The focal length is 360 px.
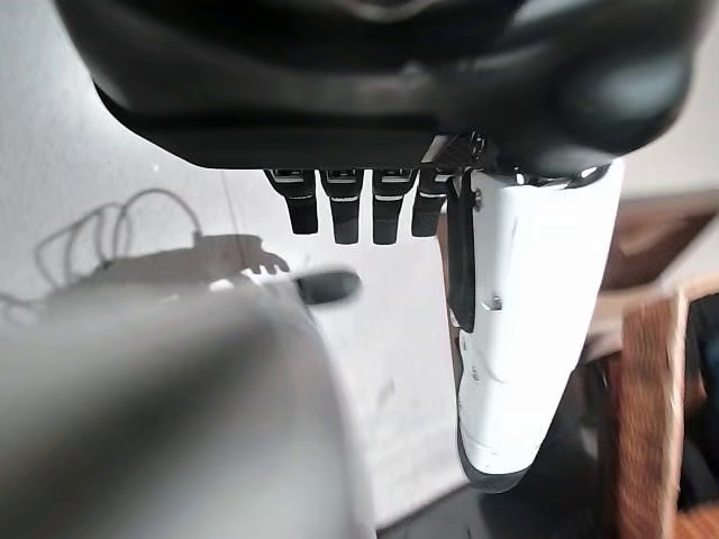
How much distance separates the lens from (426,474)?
0.66 metres

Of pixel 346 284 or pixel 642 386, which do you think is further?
pixel 346 284

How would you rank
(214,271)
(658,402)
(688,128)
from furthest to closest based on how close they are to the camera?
(688,128), (214,271), (658,402)

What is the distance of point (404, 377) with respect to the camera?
649mm

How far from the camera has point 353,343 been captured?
2.011 feet

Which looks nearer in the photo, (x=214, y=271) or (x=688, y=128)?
(x=214, y=271)

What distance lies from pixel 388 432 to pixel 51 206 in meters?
0.61

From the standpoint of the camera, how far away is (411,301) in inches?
25.72

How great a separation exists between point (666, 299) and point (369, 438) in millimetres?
477

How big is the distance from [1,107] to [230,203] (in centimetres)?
29.6

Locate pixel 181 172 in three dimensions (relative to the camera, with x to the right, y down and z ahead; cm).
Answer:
(-27.2, -13.4, 52.8)

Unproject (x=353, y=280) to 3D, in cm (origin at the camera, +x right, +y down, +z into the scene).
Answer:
(-2.6, 2.7, 61.5)

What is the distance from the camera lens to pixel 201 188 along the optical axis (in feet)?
1.76

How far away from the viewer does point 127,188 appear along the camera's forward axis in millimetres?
505

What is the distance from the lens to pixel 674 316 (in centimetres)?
33.6

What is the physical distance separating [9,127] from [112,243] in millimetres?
187

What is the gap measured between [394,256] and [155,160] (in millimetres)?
395

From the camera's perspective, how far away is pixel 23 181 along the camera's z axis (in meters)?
0.47

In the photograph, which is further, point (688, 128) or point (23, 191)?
point (688, 128)

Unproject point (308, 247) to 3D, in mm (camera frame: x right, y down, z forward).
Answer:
(-98, -27, 589)

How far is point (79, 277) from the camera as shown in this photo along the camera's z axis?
0.48 metres

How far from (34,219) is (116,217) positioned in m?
0.09

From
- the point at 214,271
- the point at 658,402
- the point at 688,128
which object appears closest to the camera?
the point at 658,402
